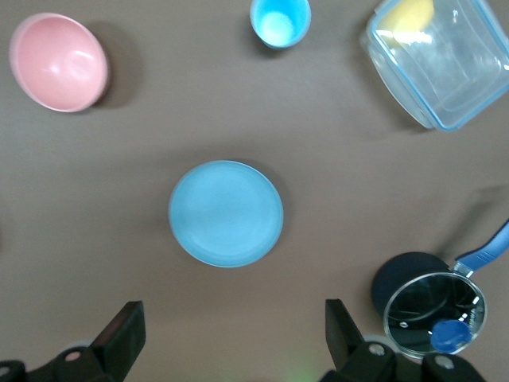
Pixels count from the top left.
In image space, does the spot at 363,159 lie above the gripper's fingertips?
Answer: yes
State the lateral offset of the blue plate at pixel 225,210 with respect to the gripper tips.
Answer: left: 4.2 cm
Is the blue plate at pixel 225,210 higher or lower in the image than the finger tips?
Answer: higher
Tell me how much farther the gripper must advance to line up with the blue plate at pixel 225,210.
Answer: 40.2 cm
